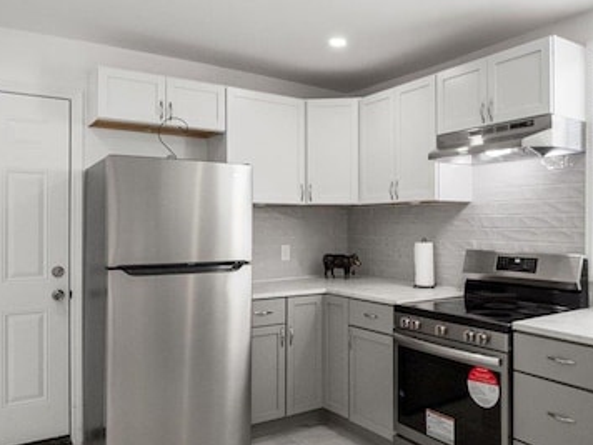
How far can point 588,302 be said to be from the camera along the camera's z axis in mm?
2690

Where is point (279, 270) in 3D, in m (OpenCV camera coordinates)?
(-0.12, 0.38, 4.26)

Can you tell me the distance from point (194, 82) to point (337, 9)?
1.14m

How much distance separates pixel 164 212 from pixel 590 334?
83.4 inches

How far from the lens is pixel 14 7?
10.1 ft

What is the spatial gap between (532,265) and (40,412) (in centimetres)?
304

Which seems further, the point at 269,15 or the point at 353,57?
the point at 353,57

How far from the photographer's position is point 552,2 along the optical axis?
8.82 feet

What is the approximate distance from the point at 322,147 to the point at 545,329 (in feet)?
7.37

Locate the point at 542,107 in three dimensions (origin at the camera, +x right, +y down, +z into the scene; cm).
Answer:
(125, -58, 263)

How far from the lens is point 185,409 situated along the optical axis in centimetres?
300

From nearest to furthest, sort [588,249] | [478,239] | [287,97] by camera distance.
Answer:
[588,249] → [478,239] → [287,97]

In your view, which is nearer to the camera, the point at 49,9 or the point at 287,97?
the point at 49,9

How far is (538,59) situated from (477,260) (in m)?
1.22

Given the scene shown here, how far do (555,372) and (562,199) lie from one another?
3.72ft

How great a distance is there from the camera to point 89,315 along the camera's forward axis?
3.32 meters

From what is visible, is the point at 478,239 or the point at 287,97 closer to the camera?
the point at 478,239

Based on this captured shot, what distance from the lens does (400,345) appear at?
2933 mm

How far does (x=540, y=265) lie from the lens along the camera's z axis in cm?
284

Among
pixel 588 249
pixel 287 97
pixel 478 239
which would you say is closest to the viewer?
pixel 588 249

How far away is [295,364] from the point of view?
358cm

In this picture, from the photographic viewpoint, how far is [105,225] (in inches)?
113

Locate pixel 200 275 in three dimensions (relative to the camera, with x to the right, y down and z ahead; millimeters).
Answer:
(-508, 292, 3037)
